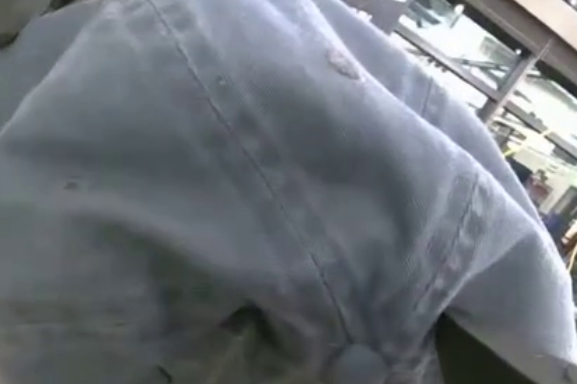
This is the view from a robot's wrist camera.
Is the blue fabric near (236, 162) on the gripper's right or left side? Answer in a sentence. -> For alignment with the blue fabric near (236, 162), the direction of travel is left.
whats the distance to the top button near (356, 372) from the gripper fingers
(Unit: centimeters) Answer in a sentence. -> The distance from the fingertips to the top button near (356, 372) is 1.7 cm.
